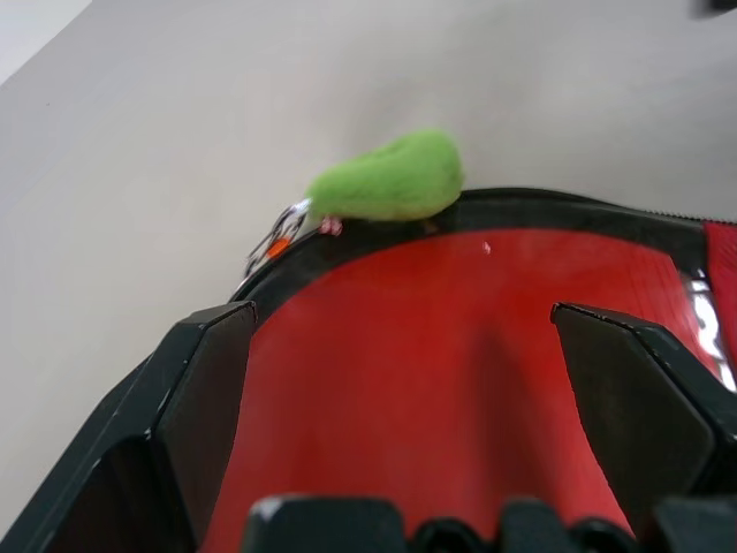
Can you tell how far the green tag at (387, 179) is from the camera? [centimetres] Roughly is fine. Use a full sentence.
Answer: The green tag at (387, 179) is at a depth of 16 centimetres.
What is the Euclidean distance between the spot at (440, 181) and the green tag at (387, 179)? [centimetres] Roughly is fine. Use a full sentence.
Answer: The segment joining the spot at (440, 181) and the green tag at (387, 179) has a length of 2 centimetres.
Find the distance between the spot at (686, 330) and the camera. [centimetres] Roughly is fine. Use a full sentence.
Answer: In camera coordinates, the spot at (686, 330) has a depth of 11 centimetres.
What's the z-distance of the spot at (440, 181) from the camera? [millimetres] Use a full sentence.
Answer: The spot at (440, 181) lies at roughly 158 millimetres from the camera.
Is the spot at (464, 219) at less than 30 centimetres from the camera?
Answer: Yes
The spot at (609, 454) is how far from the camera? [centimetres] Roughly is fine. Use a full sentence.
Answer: Relative to the camera, the spot at (609, 454) sits at a depth of 8 centimetres.
